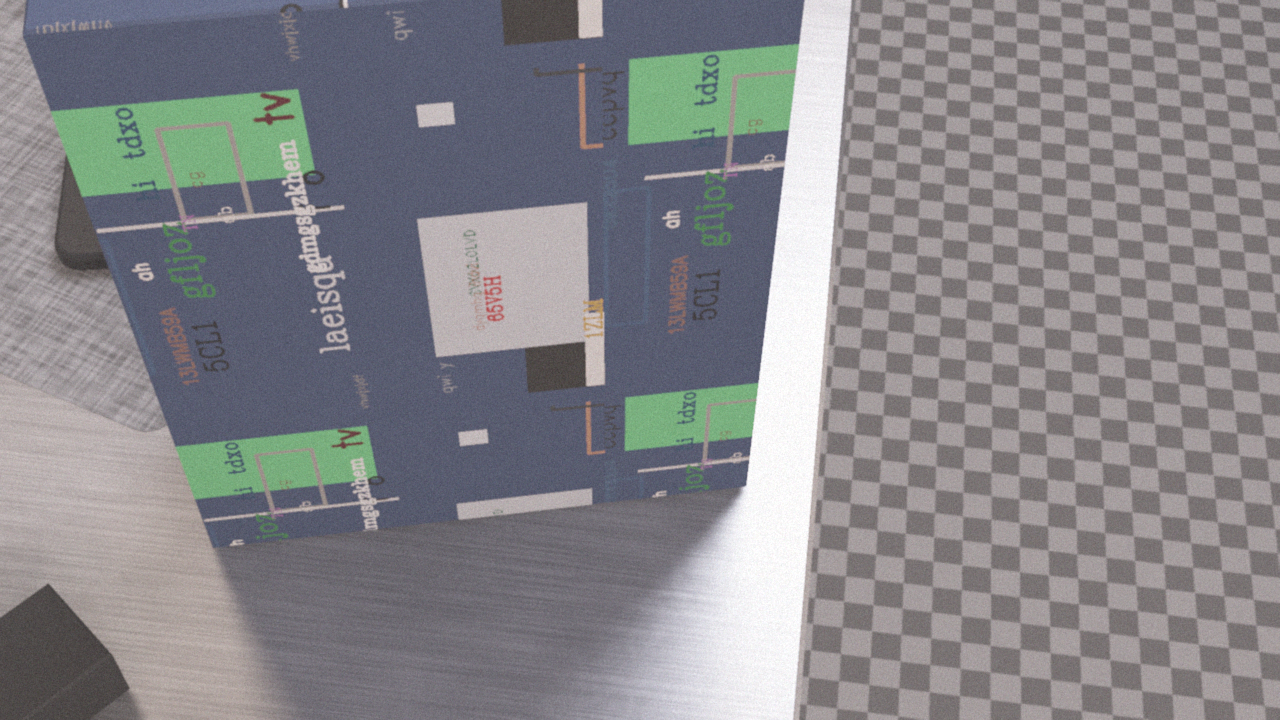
distance camera to point (755, 308) ... 465 mm
sensor-to-point (10, 579) distance ... 516 mm
which farther point (605, 597) vs point (1022, 675) ... point (1022, 675)
camera proximity point (1040, 65) vs point (205, 497) ... point (205, 497)
point (10, 579) to point (755, 308) dist ... 244 mm
point (417, 490) depth (from camera) ... 513 mm
